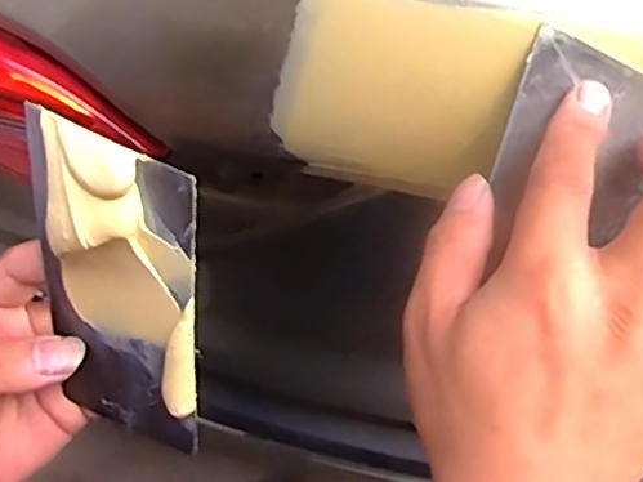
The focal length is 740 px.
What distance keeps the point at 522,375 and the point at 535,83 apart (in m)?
0.110

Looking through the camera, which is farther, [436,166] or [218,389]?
[218,389]

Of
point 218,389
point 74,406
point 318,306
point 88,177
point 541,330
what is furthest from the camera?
point 218,389

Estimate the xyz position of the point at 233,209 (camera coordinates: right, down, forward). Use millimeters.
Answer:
(-49, -18, 409)

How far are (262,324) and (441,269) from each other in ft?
1.302

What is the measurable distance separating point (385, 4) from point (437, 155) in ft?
0.223

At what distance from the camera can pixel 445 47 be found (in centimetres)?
28.0

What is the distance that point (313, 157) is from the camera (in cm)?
32.7

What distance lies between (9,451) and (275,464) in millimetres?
1102

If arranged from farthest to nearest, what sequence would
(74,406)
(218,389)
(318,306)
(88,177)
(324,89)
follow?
1. (218,389)
2. (318,306)
3. (74,406)
4. (324,89)
5. (88,177)

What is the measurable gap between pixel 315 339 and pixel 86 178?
413mm

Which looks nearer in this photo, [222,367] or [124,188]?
[124,188]

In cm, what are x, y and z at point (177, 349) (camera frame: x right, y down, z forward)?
(-5.4, 4.1, 27.7)

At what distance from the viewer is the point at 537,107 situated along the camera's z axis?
272 millimetres

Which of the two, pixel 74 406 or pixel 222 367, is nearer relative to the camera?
pixel 74 406

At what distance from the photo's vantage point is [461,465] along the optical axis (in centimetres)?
23.4

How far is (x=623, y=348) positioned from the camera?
8.83 inches

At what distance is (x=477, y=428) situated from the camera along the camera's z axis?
0.760 ft

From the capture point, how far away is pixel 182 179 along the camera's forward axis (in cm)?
25.3

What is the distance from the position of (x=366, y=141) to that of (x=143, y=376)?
5.31 inches

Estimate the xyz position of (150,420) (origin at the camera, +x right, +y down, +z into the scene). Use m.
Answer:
(-0.072, 0.076, 0.311)

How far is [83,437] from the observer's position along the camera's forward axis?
1.410 metres

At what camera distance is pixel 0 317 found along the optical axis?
0.318m
